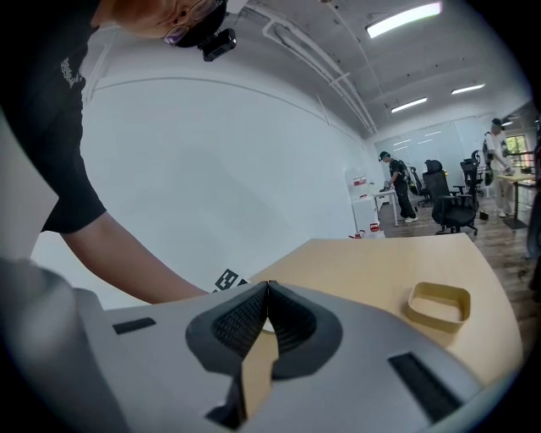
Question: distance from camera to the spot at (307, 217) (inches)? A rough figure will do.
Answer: 39 inches

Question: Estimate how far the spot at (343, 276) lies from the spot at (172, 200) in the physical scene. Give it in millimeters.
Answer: 766 millimeters

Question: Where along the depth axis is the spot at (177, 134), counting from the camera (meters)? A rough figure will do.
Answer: 0.48 meters

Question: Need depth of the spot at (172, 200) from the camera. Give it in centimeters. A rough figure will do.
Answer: 46 centimeters

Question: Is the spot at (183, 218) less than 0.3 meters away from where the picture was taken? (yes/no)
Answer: no

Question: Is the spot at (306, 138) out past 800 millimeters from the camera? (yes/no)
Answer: yes

